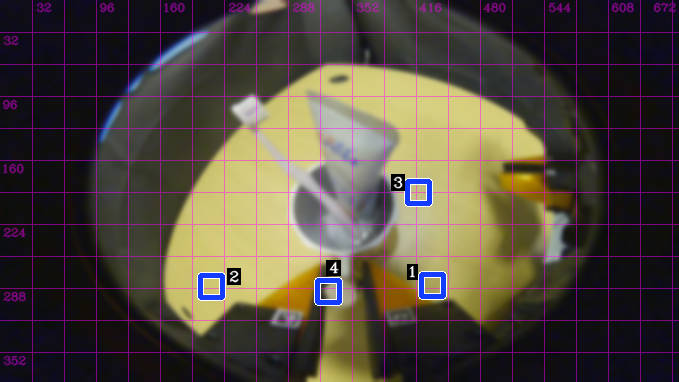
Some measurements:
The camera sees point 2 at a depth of 19 cm.
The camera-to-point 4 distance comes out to 9 cm.
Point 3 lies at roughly 21 cm from the camera.
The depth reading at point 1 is 16 cm.
